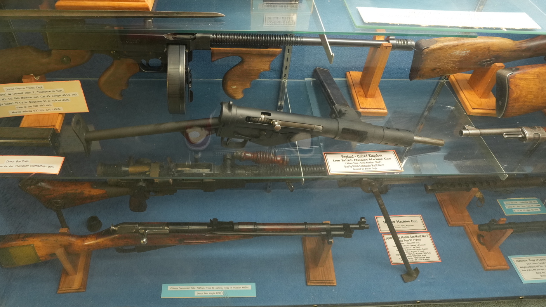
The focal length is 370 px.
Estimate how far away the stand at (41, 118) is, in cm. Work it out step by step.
Edges: (42, 75), (42, 127)
Real span ≈ 11.0 cm
Apparent span = 127 - 75 = 52 px
Distance = focal length · real span / apparent span = 370 · 11.0 / 52 = 78.3 cm
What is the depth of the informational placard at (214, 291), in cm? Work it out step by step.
Edges: (161, 291), (255, 289)
Real span ≈ 26.0 cm
Apparent span = √((255 - 161)² + (291 - 289)²) = 94 px
Distance = focal length · real span / apparent span = 370 · 26.0 / 94 = 102.3 cm
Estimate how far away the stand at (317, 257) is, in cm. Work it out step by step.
Edges: (316, 236), (321, 285)
Real span ≈ 14.3 cm
Apparent span = √((321 - 316)² + (285 - 236)²) = 49 px
Distance = focal length · real span / apparent span = 370 · 14.3 / 49 = 108.0 cm
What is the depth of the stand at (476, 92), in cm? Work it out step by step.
Edges: (502, 63), (467, 114)
Real span ≈ 14.4 cm
Apparent span = √((502 - 467)² + (114 - 63)²) = 62 px
Distance = focal length · real span / apparent span = 370 · 14.4 / 62 = 85.9 cm
